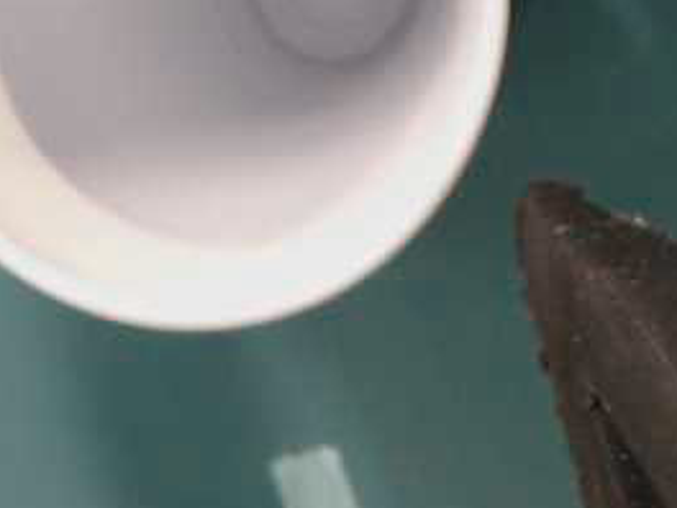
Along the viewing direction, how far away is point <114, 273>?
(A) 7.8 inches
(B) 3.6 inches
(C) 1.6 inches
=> A
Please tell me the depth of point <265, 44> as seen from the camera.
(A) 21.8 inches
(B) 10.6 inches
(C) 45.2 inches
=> B
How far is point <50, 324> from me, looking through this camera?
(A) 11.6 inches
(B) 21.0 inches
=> A
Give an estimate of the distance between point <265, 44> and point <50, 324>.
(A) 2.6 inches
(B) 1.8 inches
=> A
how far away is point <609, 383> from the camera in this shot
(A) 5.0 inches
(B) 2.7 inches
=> A
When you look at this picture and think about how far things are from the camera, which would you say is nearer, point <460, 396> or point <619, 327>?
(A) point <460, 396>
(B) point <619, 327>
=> B
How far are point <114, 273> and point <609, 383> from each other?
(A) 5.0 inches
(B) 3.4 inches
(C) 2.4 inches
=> B
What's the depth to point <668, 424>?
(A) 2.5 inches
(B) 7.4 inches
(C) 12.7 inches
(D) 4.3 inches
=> D
